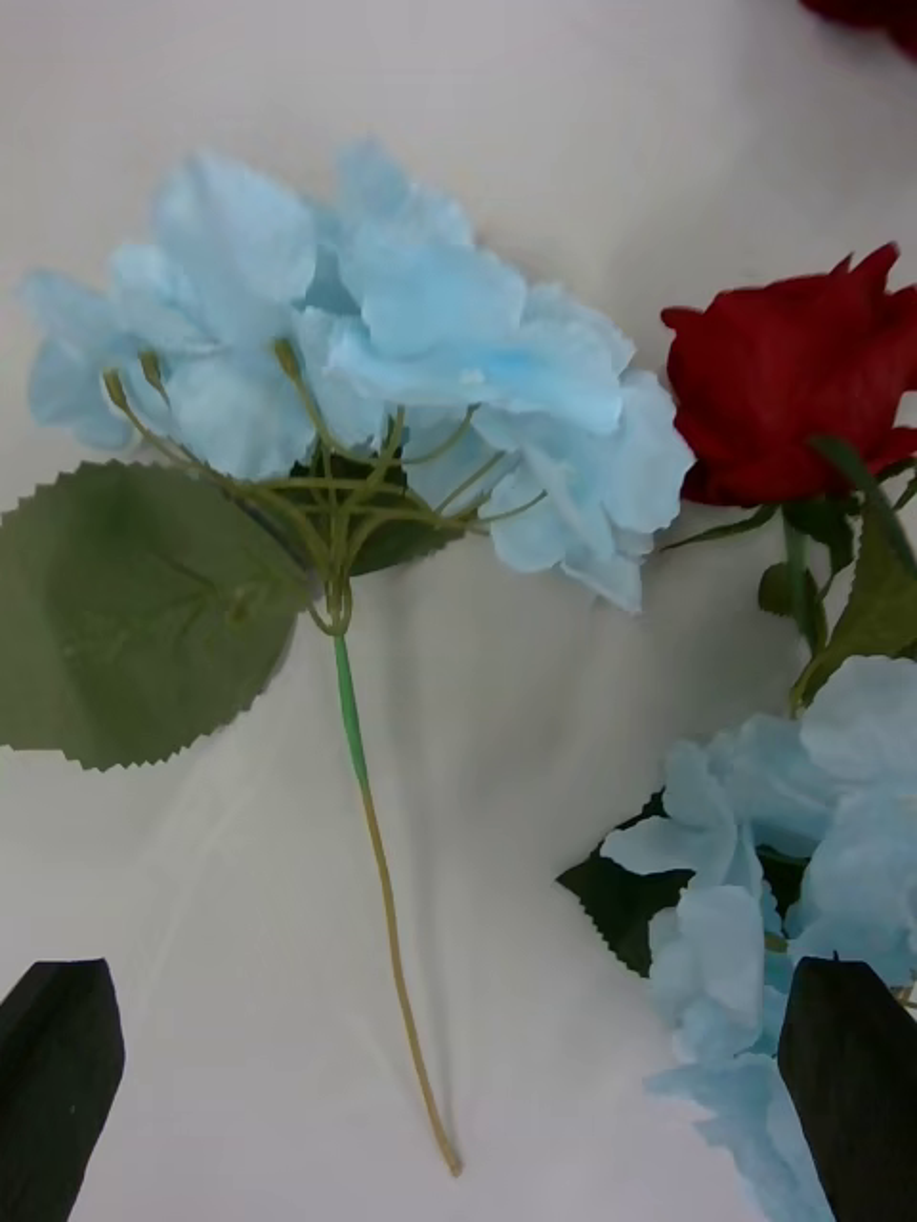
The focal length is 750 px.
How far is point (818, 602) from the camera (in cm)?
23.9
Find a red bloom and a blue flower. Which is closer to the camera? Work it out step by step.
Red bloom: at (793, 403), depth ≈ 19.3 cm
Blue flower: at (363, 363), depth ≈ 15.3 cm
Depths: 15.3 < 19.3
Answer: blue flower
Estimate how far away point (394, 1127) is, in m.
0.256
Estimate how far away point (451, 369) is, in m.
0.154
